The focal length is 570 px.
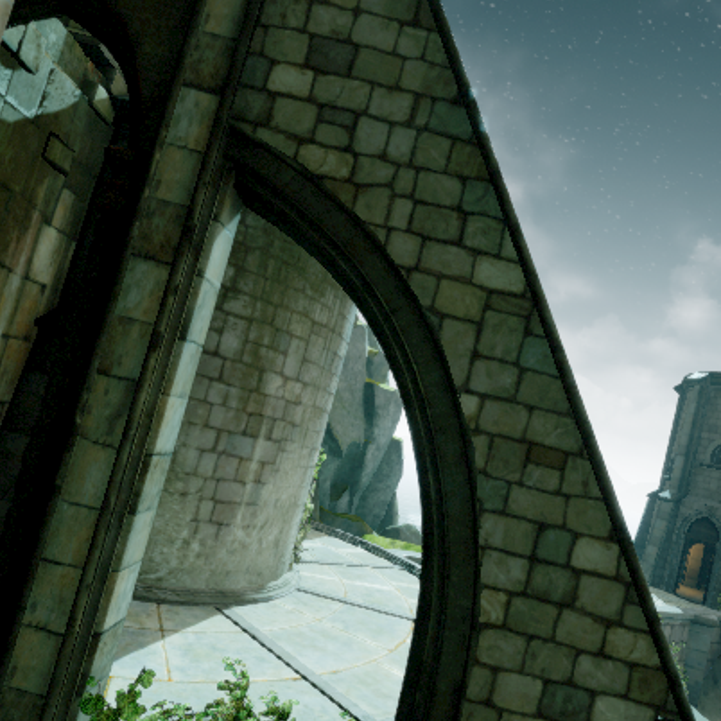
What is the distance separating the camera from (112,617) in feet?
15.9

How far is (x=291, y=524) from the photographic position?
438 inches

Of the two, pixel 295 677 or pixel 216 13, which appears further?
pixel 295 677

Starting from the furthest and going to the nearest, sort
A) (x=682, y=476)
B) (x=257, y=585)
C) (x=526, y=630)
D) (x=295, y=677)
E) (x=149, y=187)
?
1. (x=682, y=476)
2. (x=257, y=585)
3. (x=295, y=677)
4. (x=149, y=187)
5. (x=526, y=630)

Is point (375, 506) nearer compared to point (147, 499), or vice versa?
point (147, 499)

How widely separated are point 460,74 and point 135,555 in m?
5.02

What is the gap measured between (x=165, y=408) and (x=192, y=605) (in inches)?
220

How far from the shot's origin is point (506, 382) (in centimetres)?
472

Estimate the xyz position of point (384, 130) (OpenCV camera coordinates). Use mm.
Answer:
(224, -1959, 5060)

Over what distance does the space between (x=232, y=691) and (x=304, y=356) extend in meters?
5.80

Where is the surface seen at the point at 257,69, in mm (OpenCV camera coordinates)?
(-871, -2491, 5173)

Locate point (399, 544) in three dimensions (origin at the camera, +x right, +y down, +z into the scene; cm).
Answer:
(143, 665, 2016)

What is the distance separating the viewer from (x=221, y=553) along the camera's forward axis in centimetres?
971

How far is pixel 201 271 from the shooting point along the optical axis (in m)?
5.06

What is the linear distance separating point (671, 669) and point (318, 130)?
209 inches

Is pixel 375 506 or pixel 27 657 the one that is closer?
pixel 27 657

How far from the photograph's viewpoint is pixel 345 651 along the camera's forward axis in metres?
8.74

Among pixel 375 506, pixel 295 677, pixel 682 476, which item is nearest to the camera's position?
pixel 295 677

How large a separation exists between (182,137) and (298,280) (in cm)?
530

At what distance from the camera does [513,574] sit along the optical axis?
4510mm

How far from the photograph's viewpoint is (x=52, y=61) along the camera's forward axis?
8.03 meters

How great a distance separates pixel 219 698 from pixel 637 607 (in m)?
4.43

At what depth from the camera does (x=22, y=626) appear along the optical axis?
15.0ft
